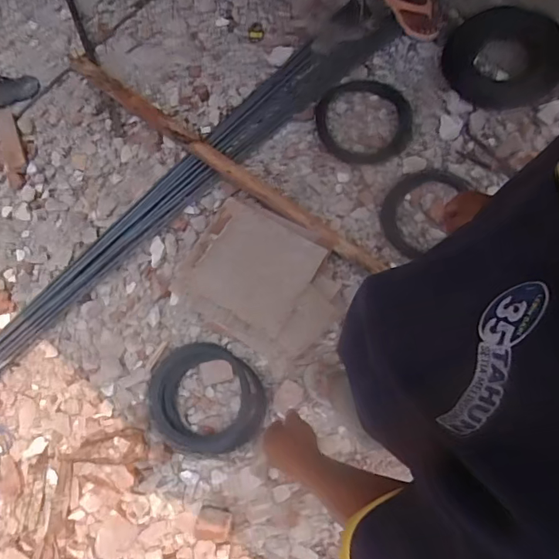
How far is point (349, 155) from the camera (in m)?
1.44
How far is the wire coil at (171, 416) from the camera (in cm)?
143.7
